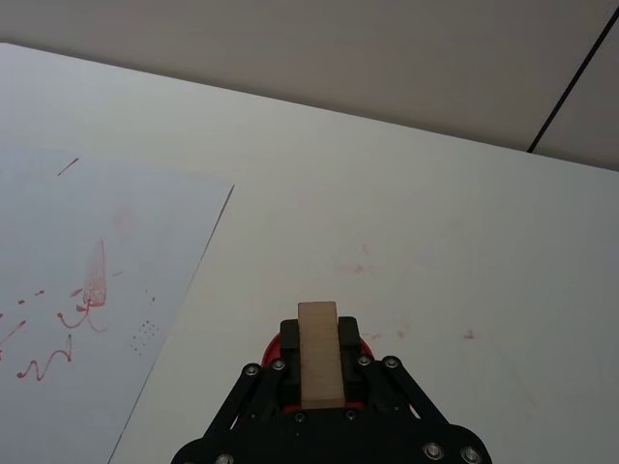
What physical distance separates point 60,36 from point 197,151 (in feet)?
0.754

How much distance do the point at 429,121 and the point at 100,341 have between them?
359 millimetres

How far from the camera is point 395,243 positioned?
0.287m

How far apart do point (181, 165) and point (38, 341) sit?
16.1 centimetres

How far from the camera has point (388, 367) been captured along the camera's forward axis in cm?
14.1

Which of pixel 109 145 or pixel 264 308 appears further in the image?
pixel 109 145

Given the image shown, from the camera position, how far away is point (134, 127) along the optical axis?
33.3 cm

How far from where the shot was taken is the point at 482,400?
0.712 ft

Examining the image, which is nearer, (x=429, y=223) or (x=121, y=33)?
(x=429, y=223)

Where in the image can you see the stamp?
(320, 344)

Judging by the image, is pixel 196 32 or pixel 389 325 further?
pixel 196 32

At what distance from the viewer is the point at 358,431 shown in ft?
0.339

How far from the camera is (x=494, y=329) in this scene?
24.9 centimetres

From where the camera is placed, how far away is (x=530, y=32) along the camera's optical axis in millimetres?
331

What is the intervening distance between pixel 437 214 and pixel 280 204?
12.8 cm

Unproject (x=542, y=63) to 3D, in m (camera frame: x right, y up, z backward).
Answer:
(0.213, 0.156, -0.348)

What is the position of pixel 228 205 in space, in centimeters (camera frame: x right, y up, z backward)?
(-6.3, 2.0, -29.1)

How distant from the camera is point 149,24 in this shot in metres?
0.377
